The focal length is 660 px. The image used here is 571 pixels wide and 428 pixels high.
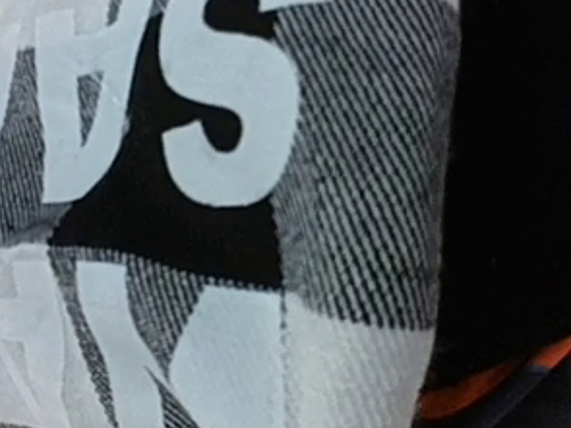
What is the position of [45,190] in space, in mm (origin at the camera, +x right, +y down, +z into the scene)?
(-36, -3, 95)

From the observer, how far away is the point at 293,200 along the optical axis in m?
0.07

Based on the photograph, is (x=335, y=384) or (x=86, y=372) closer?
(x=335, y=384)

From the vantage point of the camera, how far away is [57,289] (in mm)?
93

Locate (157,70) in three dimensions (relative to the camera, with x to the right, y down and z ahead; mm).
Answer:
(-17, -18, 83)

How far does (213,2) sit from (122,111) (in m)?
0.02

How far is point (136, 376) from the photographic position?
86 mm

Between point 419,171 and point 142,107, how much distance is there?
0.04 m

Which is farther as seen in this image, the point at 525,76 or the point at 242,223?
the point at 525,76

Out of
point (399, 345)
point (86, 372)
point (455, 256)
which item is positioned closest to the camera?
point (399, 345)

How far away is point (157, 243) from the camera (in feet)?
0.27

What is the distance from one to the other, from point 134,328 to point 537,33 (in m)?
0.12

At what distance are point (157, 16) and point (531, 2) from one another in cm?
10.4

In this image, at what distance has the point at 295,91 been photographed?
0.07 metres

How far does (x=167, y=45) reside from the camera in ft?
0.27

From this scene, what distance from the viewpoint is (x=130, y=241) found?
0.275 ft

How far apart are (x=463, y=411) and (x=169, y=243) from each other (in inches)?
3.93

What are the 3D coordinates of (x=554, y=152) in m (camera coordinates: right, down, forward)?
(0.059, -0.013, 0.137)

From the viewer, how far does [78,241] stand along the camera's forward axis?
0.294 feet

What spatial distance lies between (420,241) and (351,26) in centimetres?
2.3

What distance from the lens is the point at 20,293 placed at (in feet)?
0.33

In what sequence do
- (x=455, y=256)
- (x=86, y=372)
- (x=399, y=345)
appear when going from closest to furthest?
(x=399, y=345) < (x=86, y=372) < (x=455, y=256)
